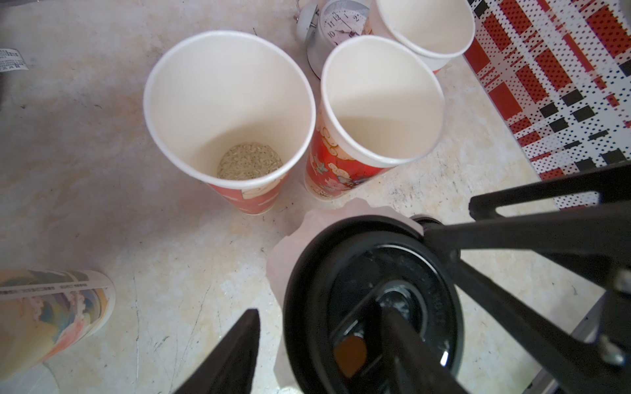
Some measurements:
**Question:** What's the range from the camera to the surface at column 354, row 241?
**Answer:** 10.1 centimeters

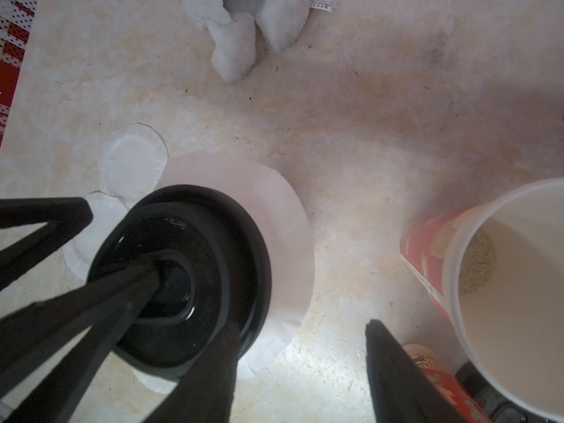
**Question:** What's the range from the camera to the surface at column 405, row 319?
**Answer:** 25.1 centimeters

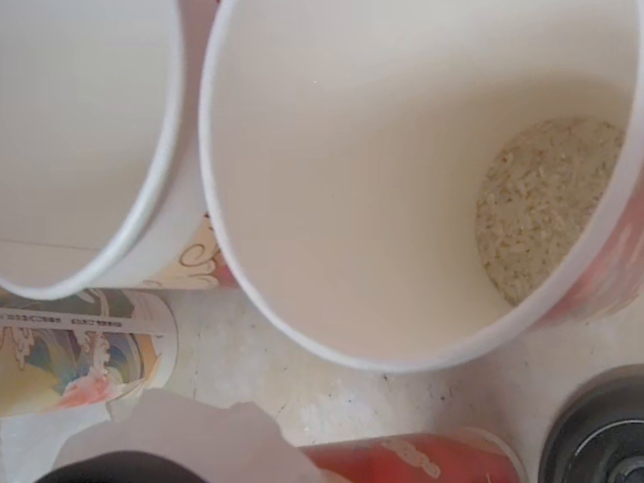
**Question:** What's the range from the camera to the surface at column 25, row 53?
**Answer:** 19.4 centimeters

